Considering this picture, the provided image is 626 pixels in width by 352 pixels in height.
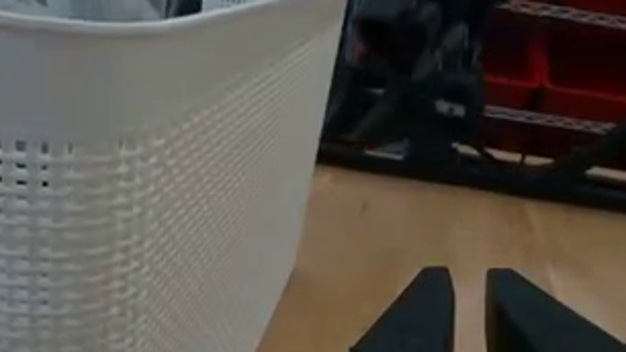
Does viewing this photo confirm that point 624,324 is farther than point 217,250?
Yes

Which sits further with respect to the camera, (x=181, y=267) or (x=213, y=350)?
(x=213, y=350)

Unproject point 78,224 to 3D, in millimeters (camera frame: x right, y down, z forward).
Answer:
(-51, 11, 155)

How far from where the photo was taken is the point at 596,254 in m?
0.582

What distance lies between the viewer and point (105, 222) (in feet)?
0.519

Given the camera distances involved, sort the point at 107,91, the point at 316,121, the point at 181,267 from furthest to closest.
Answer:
the point at 316,121
the point at 181,267
the point at 107,91

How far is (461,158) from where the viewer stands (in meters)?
0.749

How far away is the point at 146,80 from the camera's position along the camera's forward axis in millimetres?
152

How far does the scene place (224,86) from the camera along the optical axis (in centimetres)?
20.7

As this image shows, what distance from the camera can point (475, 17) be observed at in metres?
0.632

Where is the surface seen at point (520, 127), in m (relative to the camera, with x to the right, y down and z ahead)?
(0.633, -0.147, 1.954)

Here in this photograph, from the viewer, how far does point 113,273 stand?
6.58 inches

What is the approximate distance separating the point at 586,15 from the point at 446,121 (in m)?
1.427

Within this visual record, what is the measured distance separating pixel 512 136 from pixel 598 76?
1.053 ft

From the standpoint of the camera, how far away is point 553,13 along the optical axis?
1800 millimetres

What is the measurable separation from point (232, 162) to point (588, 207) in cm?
56.7

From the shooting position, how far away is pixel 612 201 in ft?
2.290

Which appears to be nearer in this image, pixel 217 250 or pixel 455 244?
pixel 217 250

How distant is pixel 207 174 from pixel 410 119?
0.381 meters

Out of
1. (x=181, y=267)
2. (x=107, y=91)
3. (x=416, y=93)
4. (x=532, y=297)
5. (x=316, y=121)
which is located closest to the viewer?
(x=532, y=297)

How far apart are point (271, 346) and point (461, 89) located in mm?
271

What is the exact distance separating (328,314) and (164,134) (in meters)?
0.300

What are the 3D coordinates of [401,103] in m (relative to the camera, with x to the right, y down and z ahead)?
(0.077, -0.062, 0.563)
